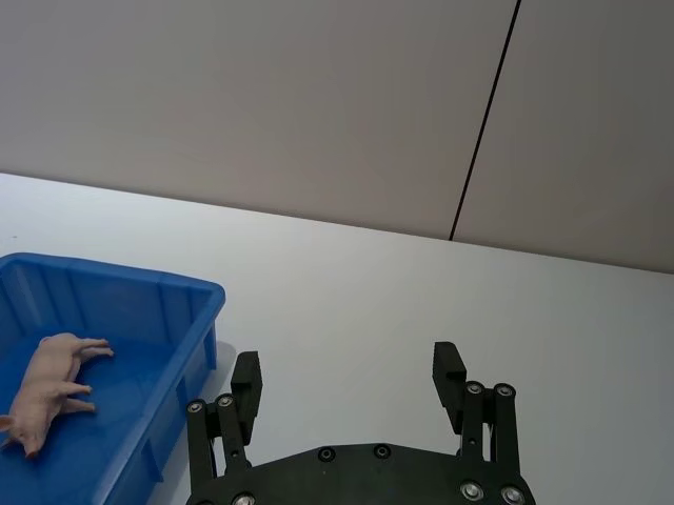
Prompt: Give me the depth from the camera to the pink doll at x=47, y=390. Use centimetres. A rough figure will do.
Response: roughly 28 centimetres

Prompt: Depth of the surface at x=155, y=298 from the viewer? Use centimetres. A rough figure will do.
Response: roughly 33 centimetres

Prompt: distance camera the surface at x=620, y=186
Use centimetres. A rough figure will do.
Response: roughly 49 centimetres

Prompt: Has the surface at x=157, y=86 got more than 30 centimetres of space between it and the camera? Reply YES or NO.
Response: YES

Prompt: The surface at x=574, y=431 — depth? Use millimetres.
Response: roughly 327 millimetres

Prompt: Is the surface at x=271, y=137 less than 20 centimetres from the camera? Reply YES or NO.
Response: NO

